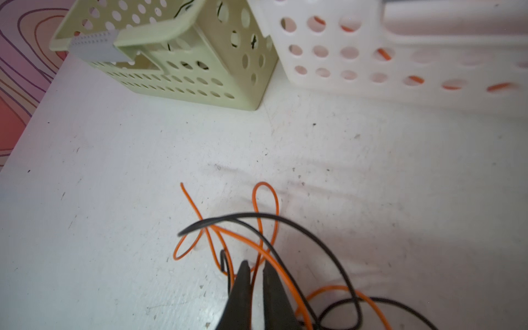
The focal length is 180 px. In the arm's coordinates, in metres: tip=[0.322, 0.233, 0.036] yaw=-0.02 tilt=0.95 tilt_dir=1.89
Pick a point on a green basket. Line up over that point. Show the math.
Green basket: pixel (191, 51)
Spot straight below the gripper: (267, 266)
Gap right in the image ≈ -0.015 m
Gap up in the image ≈ 0.104 m
Image right, in the arm's axes = (cos(yaw), sin(yaw)) = (cos(-0.02), sin(-0.02)) = (1.000, -0.020)
Image up, in the arm's axes = (-sin(yaw), cos(yaw)) = (0.020, 1.000)
Move = gap right × image right + gap up × image up = -0.015 × (1.000, -0.020) + 0.104 × (0.020, 1.000) = (-0.013, 0.104) m
Target = tip + move = (0.322, 0.233) + (-0.013, 0.104) = (0.309, 0.337) m
Distance to move = √((-0.013)² + 0.104²) = 0.105 m
Lined up already (within 0.02 m)? 0.105 ≥ 0.02, so no
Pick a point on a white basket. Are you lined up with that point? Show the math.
White basket: pixel (468, 72)
Spot straight below the gripper: (267, 266)
Gap right in the image ≈ 0.102 m
Gap up in the image ≈ 0.070 m
Image right, in the arm's axes = (cos(yaw), sin(yaw)) = (cos(-0.02), sin(-0.02)) = (1.000, -0.020)
Image up, in the arm's axes = (-sin(yaw), cos(yaw)) = (0.020, 1.000)
Move = gap right × image right + gap up × image up = 0.102 × (1.000, -0.020) + 0.070 × (0.020, 1.000) = (0.103, 0.068) m
Target = tip + move = (0.322, 0.233) + (0.103, 0.068) = (0.425, 0.301) m
Distance to move = √(0.103² + 0.068²) = 0.123 m
Lined up (within 0.02 m)? 0.123 ≥ 0.02, so no
